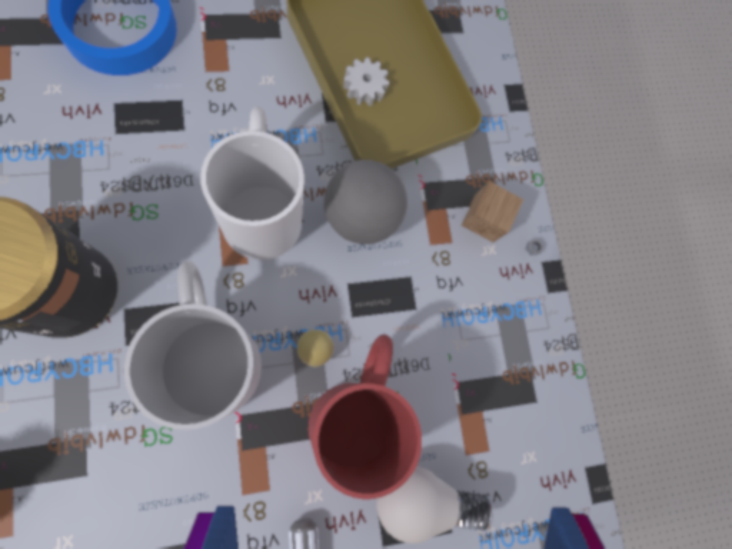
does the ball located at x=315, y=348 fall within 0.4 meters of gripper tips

Yep.

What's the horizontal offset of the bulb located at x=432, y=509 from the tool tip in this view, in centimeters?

3.9 centimeters right.

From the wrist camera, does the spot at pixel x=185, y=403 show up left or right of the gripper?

Left.

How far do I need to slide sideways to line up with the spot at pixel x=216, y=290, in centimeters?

12.5 centimeters left.

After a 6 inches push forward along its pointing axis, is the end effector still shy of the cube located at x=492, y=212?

Yep.

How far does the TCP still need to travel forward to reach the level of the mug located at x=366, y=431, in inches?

8.5 inches.

